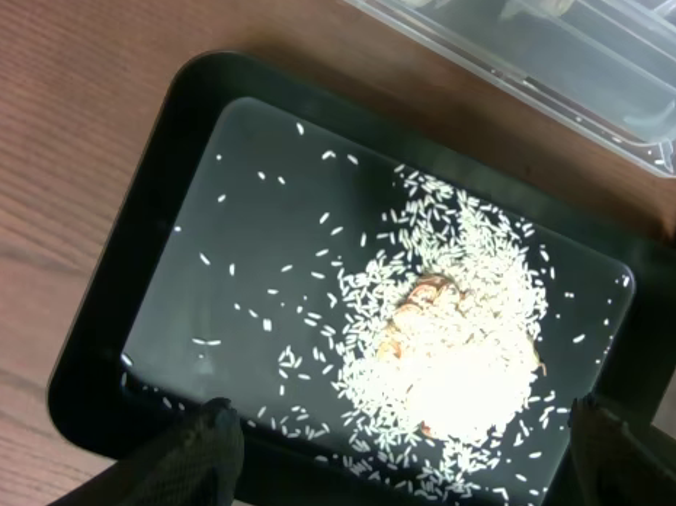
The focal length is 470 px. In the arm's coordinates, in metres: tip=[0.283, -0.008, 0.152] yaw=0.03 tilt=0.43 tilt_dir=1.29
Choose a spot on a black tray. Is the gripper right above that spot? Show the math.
Black tray: pixel (234, 106)
Going straight down, the gripper lands at: (357, 303)
Error right in the picture ≈ -0.063 m
Error up in the picture ≈ 0.101 m
Picture right, in the arm's axes = (cos(yaw), sin(yaw)) = (cos(0.03), sin(0.03)) = (1.000, 0.030)
Picture up, in the arm's axes = (-sin(yaw), cos(yaw)) = (-0.030, 1.000)
Move = error right × picture right + error up × picture up = -0.063 × (1.000, 0.030) + 0.101 × (-0.030, 1.000) = (-0.066, 0.099) m
New position = tip + move = (0.283, -0.008) + (-0.066, 0.099) = (0.217, 0.091) m
Length of the move = √((-0.066)² + 0.099²) = 0.119 m
Lined up (within 0.02 m)? 0.119 ≥ 0.02, so no
